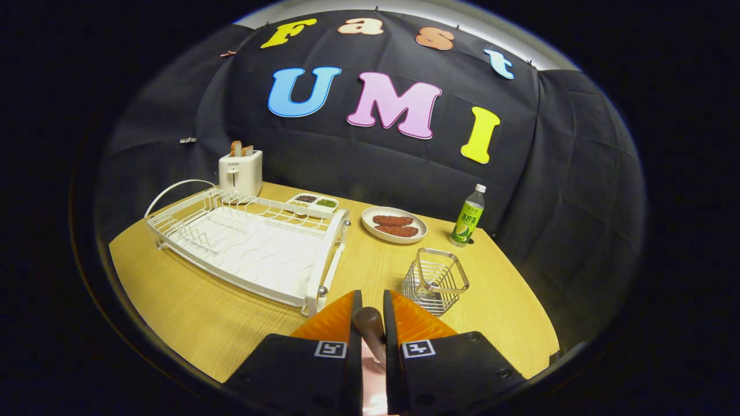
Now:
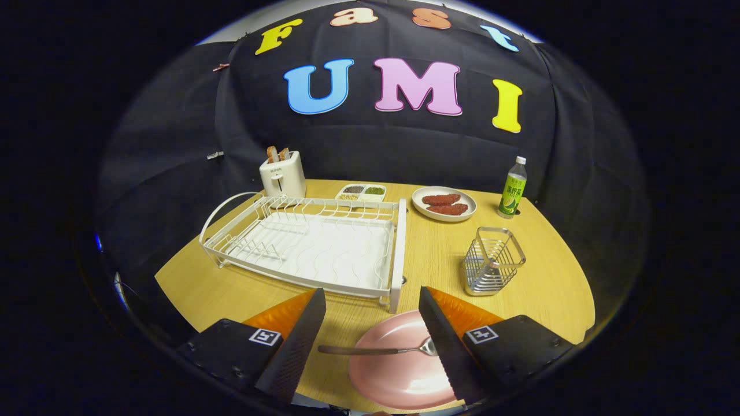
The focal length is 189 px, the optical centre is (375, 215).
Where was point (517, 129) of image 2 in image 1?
[484, 160]
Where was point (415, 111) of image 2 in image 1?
[385, 129]
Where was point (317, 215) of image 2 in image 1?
[258, 215]
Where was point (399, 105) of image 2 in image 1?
[370, 121]
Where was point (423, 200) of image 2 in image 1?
[373, 219]
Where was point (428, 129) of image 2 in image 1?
[394, 149]
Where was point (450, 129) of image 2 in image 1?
[415, 152]
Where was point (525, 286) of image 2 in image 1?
[471, 314]
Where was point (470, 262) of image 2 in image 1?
[409, 284]
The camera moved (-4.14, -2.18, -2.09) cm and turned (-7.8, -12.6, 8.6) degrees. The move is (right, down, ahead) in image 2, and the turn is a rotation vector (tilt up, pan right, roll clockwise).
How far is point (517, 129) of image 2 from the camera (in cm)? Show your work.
Same point in image 1: (484, 160)
Lens distortion: too large to triangulate
Estimated depth ~ 58.3 cm
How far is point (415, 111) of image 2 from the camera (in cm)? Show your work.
Same point in image 1: (385, 129)
Lens distortion: too large to triangulate
Estimated depth ~ 61.3 cm
